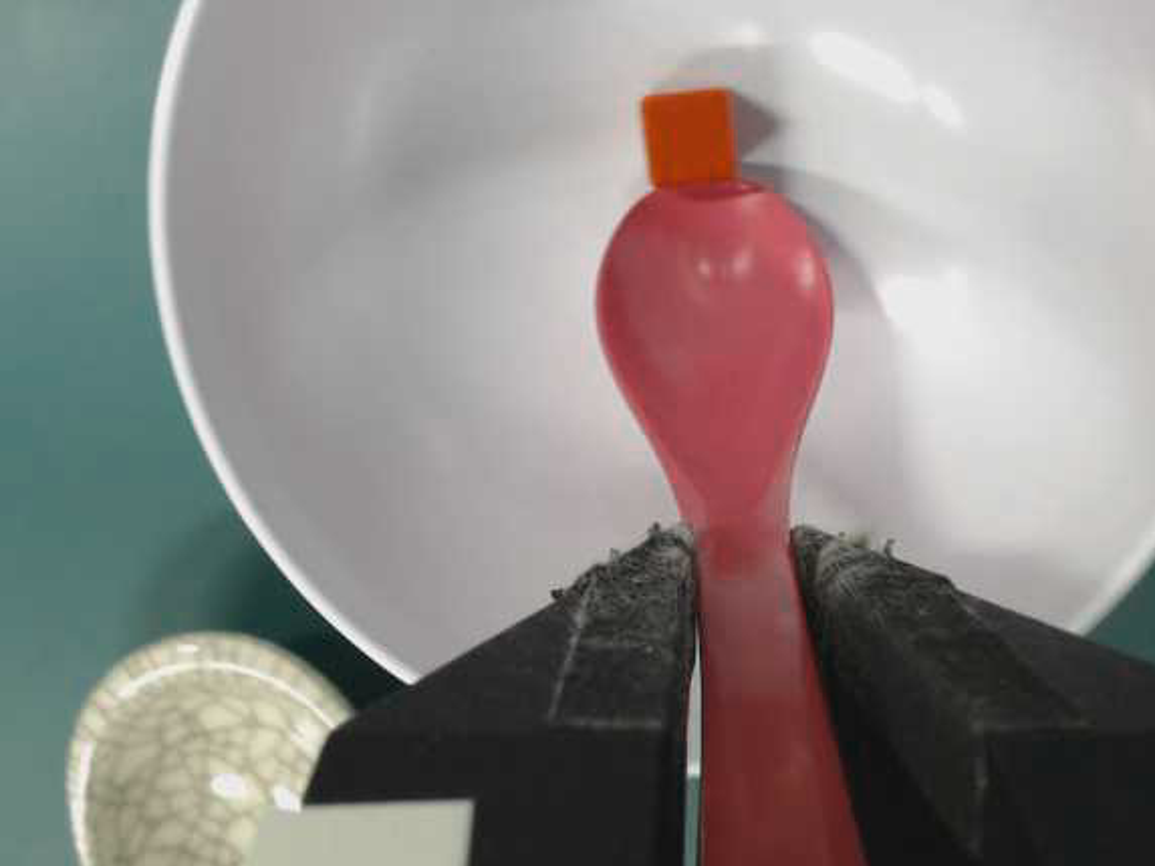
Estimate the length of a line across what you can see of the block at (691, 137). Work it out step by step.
Actual span ~ 1.4 cm
Opposite edges: (645, 141), (735, 135)
Span in pixels = sqrt((735 - 645)**2 + (141 - 135)**2) = 90 px
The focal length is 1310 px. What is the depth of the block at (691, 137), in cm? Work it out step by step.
Distance = focal length * actual span / span in pixels = 1310 * 1.4 / 90 = 20.4 cm
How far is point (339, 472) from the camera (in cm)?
20.2
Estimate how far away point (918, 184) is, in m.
0.22
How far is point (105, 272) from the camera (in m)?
0.25
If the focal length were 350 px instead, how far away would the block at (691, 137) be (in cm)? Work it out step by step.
Distance = focal length * actual span / span in pixels = 350 * 1.4 / 90 = 5.4 cm
